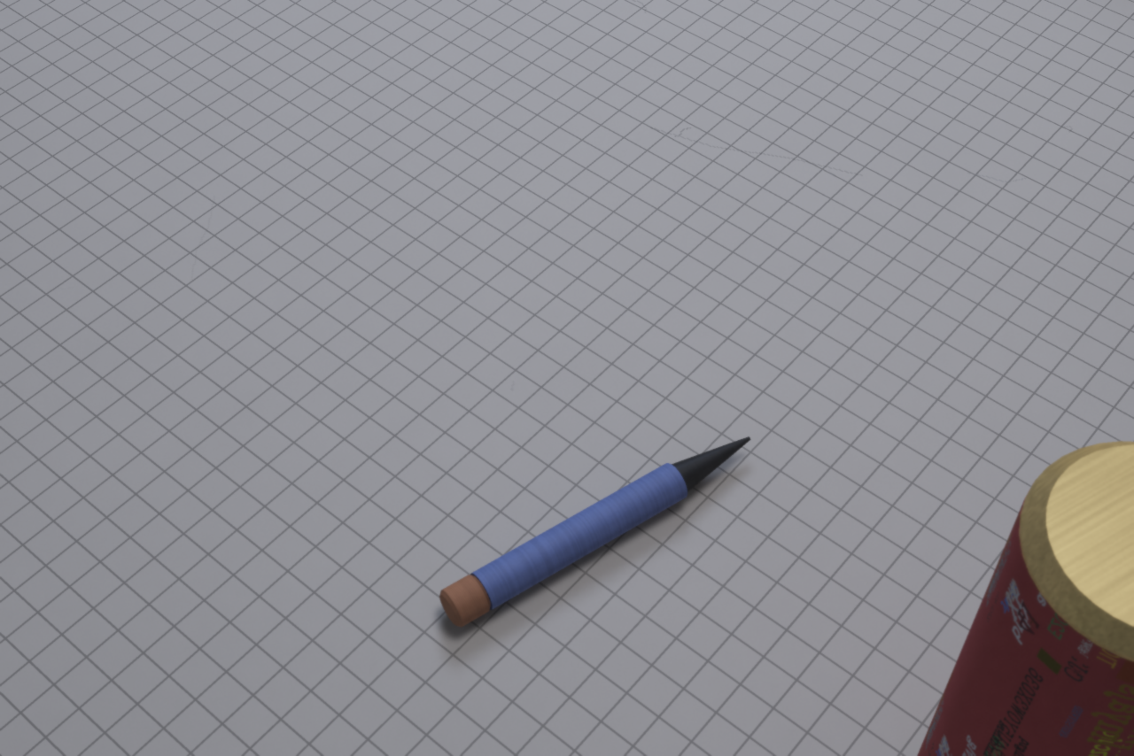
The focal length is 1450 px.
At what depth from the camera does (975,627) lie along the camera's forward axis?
322 millimetres

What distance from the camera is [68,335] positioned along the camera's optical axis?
1.625 ft

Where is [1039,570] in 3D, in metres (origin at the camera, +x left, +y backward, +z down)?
(-0.091, -0.281, 0.037)

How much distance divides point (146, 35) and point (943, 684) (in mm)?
408

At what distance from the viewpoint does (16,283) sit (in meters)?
0.511

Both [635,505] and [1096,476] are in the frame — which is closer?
[1096,476]

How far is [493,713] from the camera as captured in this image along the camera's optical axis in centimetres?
40.5

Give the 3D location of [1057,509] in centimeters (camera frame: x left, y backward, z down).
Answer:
(-9.7, -28.7, 2.6)

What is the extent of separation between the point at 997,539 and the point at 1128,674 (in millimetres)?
169

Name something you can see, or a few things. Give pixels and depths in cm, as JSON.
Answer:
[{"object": "marker", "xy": [578, 536], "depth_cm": 42.9}]

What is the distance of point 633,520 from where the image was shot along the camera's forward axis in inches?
17.18

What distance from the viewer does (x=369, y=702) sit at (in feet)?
1.337

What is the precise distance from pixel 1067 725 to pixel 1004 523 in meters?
0.155

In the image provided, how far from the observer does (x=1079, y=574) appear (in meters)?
0.277

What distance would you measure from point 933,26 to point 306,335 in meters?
0.294

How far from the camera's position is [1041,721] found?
30.1 centimetres

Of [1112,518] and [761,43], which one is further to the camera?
[761,43]

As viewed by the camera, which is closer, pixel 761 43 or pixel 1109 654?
pixel 1109 654
